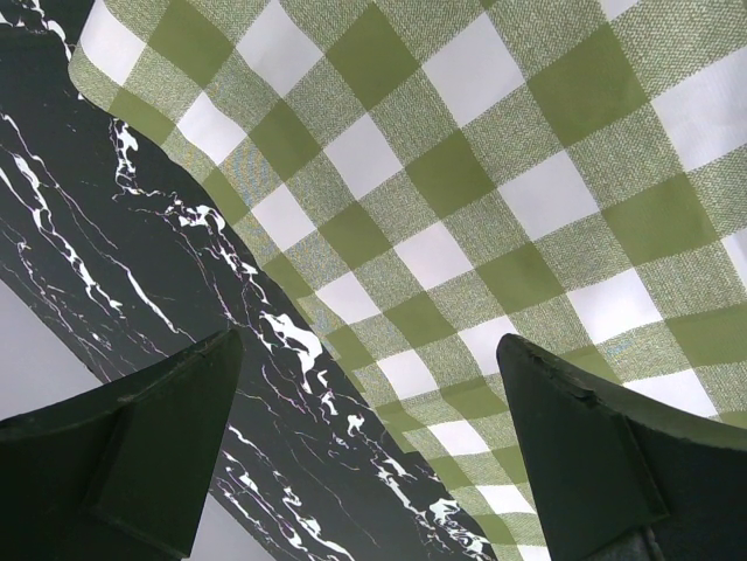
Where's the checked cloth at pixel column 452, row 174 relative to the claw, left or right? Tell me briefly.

Right.

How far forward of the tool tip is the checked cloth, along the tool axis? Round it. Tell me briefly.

Around 5 cm to go.

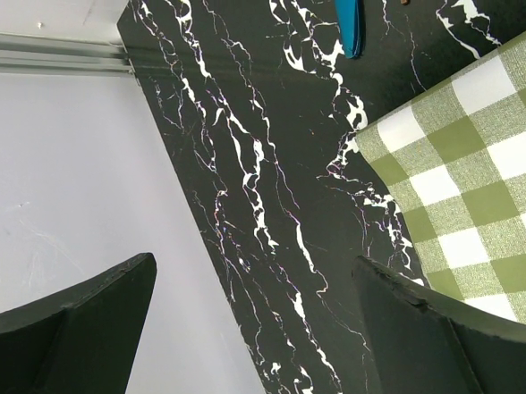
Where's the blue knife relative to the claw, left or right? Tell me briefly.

Right.

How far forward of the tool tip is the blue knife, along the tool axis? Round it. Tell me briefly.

Around 19 cm to go.

